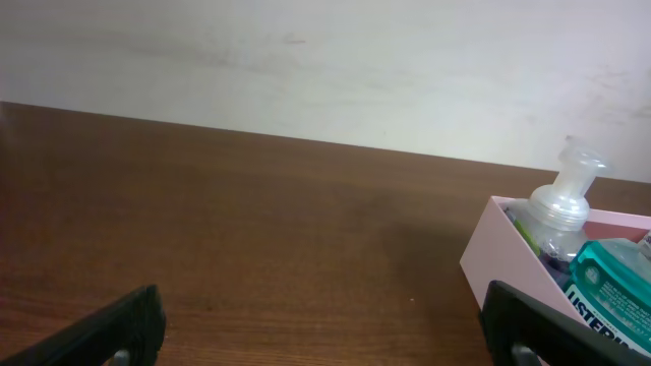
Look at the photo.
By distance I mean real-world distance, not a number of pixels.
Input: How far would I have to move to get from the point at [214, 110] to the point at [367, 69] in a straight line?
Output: approx. 28.6 cm
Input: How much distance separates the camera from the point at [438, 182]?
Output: approx. 55.4 cm
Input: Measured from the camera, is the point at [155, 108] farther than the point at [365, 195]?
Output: yes
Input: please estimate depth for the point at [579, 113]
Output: approx. 60.5 cm
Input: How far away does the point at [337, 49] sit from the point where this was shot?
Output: approx. 55.1 cm
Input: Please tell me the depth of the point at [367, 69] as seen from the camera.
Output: approx. 56.7 cm
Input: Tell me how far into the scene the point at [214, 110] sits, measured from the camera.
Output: approx. 60.4 cm
